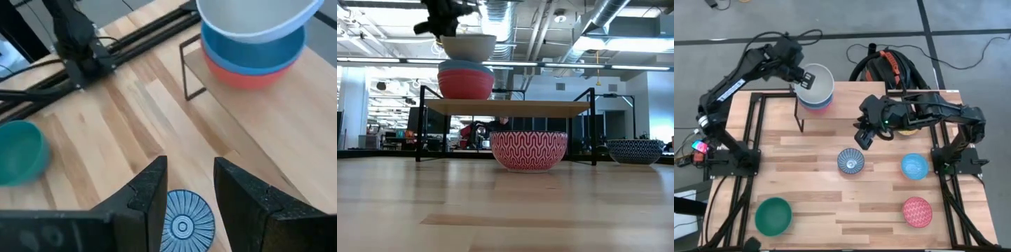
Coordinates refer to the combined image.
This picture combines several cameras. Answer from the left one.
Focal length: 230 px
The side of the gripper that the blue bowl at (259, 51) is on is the right.
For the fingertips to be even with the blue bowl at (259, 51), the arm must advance 25.8 centimeters.
